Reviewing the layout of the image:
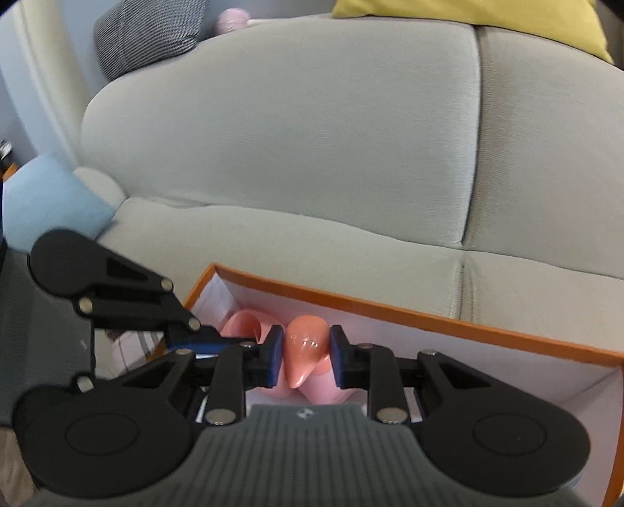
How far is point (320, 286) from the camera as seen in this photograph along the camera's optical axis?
30.6 centimetres

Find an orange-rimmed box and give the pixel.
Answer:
(429,318)

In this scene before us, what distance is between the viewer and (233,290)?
0.181 metres

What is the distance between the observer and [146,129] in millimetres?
467

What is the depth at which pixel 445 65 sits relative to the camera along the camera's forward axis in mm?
237

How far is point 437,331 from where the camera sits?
12.7 centimetres

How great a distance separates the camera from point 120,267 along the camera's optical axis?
0.135 m

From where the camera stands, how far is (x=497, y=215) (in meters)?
0.289

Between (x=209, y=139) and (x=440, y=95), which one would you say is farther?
(x=209, y=139)

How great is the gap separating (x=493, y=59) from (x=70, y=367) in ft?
1.414

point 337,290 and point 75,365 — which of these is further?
point 337,290

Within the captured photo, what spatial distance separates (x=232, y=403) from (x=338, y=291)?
0.243 meters

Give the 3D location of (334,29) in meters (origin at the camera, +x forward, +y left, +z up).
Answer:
(0.271, -0.035, 0.290)

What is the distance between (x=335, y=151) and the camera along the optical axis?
33.9 cm

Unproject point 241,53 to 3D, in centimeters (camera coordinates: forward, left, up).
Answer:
(32.9, 9.4, 30.4)

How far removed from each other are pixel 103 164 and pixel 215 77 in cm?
45.4

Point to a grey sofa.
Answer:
(312, 136)

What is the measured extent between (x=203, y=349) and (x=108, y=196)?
641mm

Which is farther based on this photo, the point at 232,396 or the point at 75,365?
the point at 75,365
